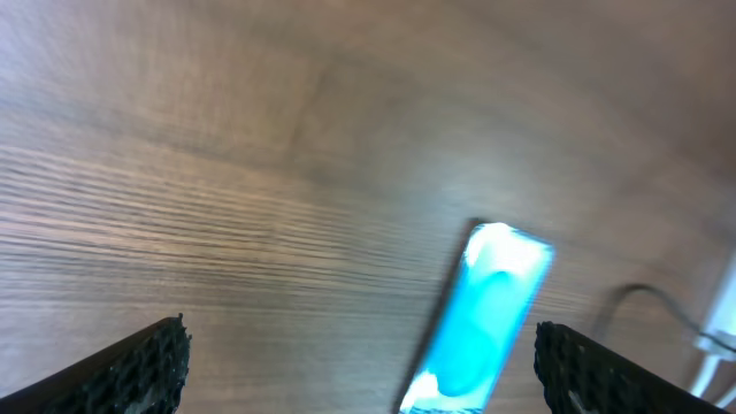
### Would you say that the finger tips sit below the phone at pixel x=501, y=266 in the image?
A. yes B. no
A

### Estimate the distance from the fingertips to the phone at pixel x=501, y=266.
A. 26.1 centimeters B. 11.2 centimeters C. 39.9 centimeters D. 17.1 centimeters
D

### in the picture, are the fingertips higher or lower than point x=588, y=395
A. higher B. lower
A

